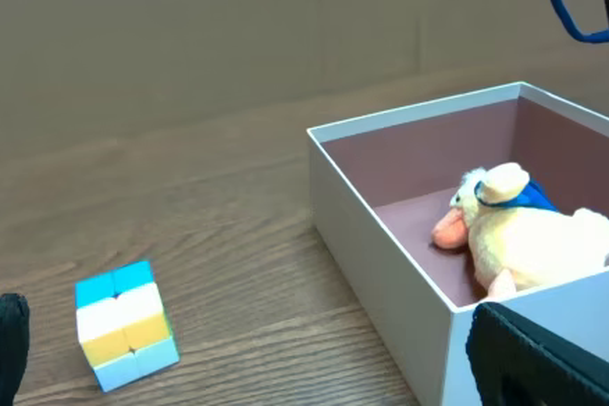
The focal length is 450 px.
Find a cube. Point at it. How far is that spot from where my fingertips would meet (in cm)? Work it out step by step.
Where the fingertips would meet: pixel (248, 317), depth ≈ 9.5 cm
Cube: pixel (125, 335), depth ≈ 26.0 cm
Forward = object depth - fingertip depth = 26.0 - 9.5 = 16.5 cm
Right of the fingertips ≈ -7.2 cm
Down from the fingertips ≈ 6.9 cm
Straight-line distance = √(forward² + right² + down²) = √(16.5² + (-7.2)² + 6.9²) = 19.3 cm
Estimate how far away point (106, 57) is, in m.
0.56
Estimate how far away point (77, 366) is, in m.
0.30
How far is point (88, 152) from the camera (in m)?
0.58
